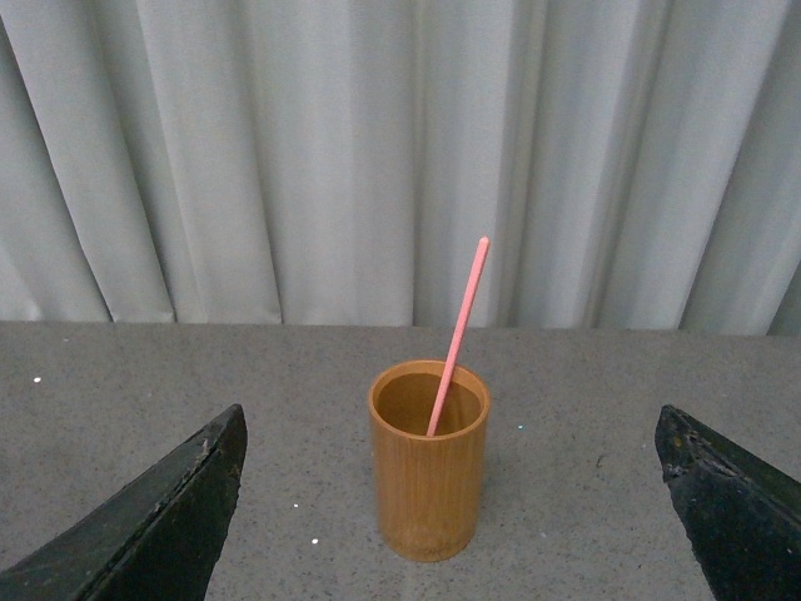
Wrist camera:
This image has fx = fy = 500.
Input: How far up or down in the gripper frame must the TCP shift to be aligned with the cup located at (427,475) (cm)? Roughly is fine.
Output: 19 down
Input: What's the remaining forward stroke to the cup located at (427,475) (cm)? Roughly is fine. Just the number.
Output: 15
